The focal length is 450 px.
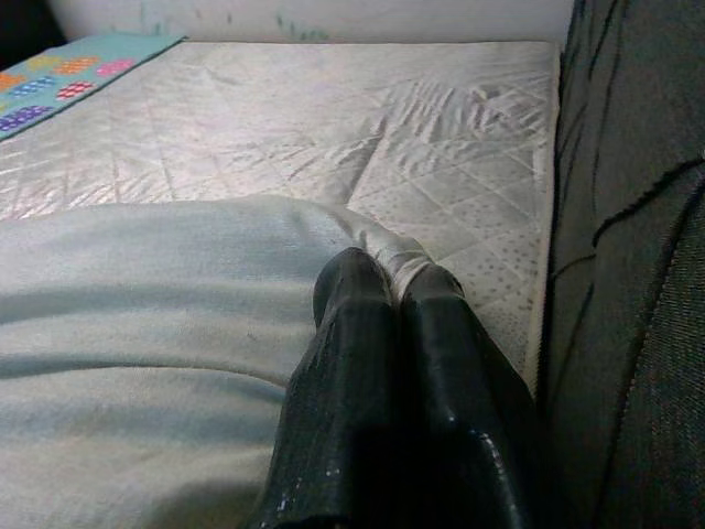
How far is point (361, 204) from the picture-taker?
0.720 metres

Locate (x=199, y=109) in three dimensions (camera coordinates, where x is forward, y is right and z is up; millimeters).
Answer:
(1053, -370, 355)

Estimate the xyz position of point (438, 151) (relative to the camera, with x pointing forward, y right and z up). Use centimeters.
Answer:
(80.3, 15.0, 19.4)

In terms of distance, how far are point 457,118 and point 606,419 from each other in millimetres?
753

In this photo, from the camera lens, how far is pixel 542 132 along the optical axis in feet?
2.630

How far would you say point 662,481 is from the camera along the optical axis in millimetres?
148

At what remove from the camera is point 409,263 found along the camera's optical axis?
0.336 ft

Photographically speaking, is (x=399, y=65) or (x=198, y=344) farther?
(x=399, y=65)

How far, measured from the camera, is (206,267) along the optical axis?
0.121 metres

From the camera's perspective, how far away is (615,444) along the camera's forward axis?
0.649 feet

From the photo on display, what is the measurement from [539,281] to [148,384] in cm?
54.0

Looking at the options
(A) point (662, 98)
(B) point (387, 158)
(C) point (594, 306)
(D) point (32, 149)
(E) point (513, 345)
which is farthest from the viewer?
(D) point (32, 149)

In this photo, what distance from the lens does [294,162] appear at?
83.0 cm

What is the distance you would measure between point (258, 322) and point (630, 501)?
16.4 cm

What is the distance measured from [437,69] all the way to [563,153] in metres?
0.496

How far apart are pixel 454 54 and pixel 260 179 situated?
2.047 ft

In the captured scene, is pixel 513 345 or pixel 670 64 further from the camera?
pixel 513 345

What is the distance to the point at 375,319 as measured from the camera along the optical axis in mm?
67

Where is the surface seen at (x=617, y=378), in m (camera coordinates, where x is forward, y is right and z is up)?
(0.213, 0.125, -0.057)

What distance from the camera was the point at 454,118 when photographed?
2.880 ft

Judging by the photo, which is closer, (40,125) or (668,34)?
(668,34)

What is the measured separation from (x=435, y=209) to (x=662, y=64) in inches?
17.62

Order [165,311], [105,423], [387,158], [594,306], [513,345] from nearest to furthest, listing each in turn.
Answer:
[105,423]
[165,311]
[594,306]
[513,345]
[387,158]
